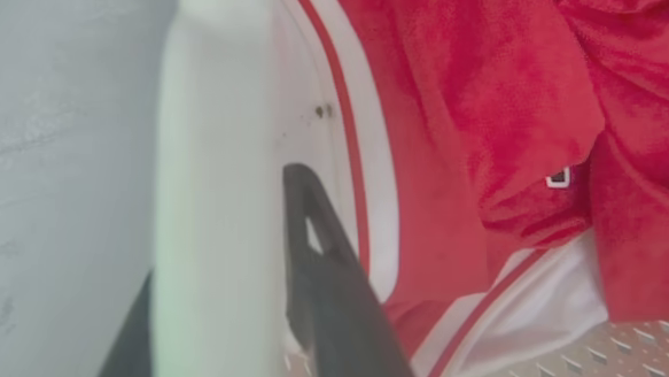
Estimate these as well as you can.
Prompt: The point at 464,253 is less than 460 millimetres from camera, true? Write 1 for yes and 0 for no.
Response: 1

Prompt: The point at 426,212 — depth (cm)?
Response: 19.3 centimetres

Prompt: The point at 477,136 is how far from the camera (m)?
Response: 0.203 metres

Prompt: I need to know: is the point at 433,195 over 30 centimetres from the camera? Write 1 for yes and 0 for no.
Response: 0

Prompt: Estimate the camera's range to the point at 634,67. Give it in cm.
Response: 20.7 centimetres

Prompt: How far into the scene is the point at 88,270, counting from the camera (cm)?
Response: 35.5 centimetres

